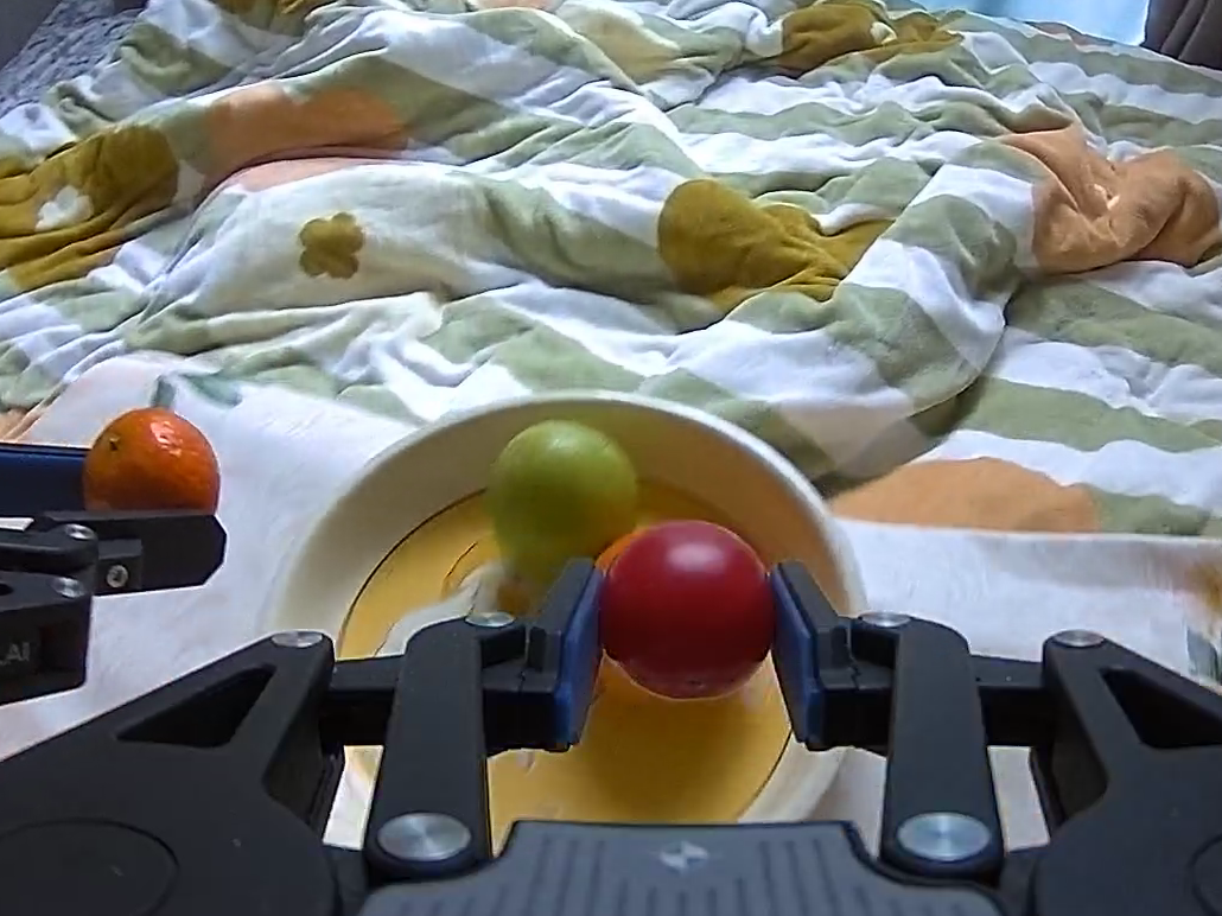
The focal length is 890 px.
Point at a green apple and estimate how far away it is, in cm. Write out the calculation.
Location: (559, 495)
Endpoints: (496, 534), (623, 452)
Apparent span = √((623 - 496)² + (534 - 452)²) = 151 px
Actual span ≈ 5.0 cm
Distance from the camera = focal length × actual span / apparent span = 890 × 5.0 / 151 = 29.5 cm
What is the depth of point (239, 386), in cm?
40.2
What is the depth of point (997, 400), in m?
0.602
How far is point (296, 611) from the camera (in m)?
0.270
